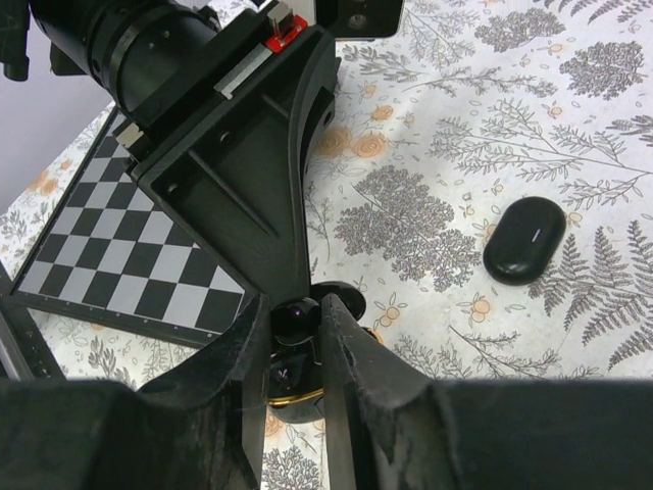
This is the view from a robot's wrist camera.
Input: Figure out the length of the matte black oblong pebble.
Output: About 65 mm, I think.
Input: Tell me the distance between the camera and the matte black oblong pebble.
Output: Roughly 288 mm.
